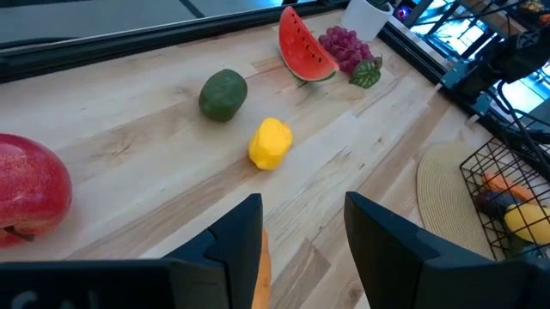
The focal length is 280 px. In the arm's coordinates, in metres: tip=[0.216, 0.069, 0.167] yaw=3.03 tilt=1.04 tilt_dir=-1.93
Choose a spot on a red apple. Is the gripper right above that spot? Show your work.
Red apple: pixel (35, 179)
Spot straight below the gripper: (208, 293)
Error right in the picture: about -0.138 m
Error up in the picture: about 0.049 m
Picture right, in the arm's axes = (cos(yaw), sin(yaw)) = (cos(3.03), sin(3.03)) = (-0.994, 0.111)
Picture up, in the arm's axes = (-sin(yaw), cos(yaw)) = (-0.111, -0.994)
Move = error right * picture right + error up * picture up = -0.138 * (-0.994, 0.111) + 0.049 * (-0.111, -0.994) = (0.132, -0.064) m
Target = tip + move = (0.216, 0.069) + (0.132, -0.064) = (0.348, 0.005) m
Length of the move = sqrt(0.132^2 + (-0.064)^2) = 0.147 m
Lined up (within 0.02 m)? 0.147 >= 0.02, so no
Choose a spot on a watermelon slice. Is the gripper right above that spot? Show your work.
Watermelon slice: pixel (310, 63)
Spot straight below the gripper: (208, 293)
Error right in the picture: about 0.100 m
Error up in the picture: about 0.330 m
Picture right, in the arm's axes = (cos(yaw), sin(yaw)) = (cos(3.03), sin(3.03)) = (-0.994, 0.111)
Picture up, in the arm's axes = (-sin(yaw), cos(yaw)) = (-0.111, -0.994)
Move = error right * picture right + error up * picture up = 0.100 * (-0.994, 0.111) + 0.330 * (-0.111, -0.994) = (-0.136, -0.317) m
Target = tip + move = (0.216, 0.069) + (-0.136, -0.317) = (0.080, -0.248) m
Length of the move = sqrt((-0.136)^2 + (-0.317)^2) = 0.345 m
Lined up (within 0.02 m)? 0.345 >= 0.02, so no
